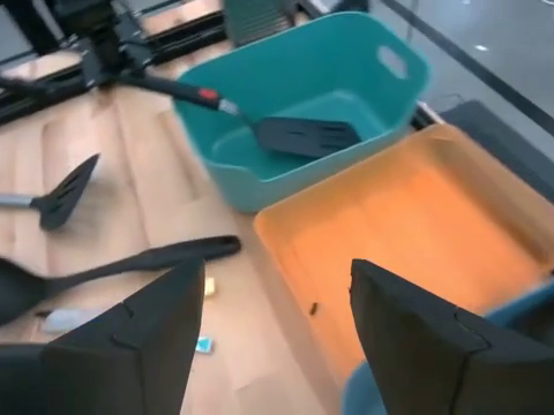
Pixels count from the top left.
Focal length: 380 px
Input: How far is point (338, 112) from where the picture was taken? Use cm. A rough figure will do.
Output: Approximately 55 cm.
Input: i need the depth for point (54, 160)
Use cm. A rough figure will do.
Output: Approximately 57 cm.
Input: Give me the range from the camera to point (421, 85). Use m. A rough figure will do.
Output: Approximately 0.42 m.
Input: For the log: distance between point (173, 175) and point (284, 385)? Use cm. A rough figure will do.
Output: Approximately 32 cm.
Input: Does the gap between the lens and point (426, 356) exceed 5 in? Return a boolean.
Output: False
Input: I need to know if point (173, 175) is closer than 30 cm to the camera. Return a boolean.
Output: False
